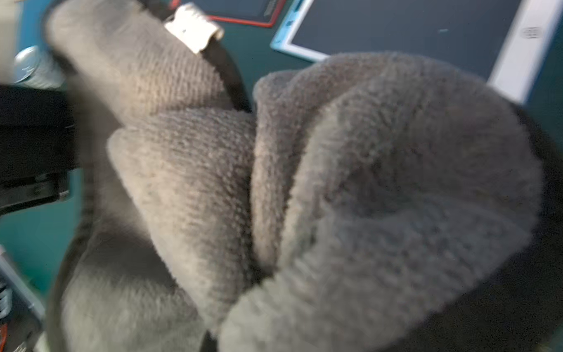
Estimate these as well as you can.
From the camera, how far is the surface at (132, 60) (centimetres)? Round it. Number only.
9
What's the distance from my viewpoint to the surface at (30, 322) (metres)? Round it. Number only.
0.39
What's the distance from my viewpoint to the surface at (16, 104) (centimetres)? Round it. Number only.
12
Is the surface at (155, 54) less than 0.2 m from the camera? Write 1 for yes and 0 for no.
1
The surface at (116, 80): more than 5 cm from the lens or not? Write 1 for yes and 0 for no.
1
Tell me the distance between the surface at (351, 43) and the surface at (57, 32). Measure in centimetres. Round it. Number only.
34
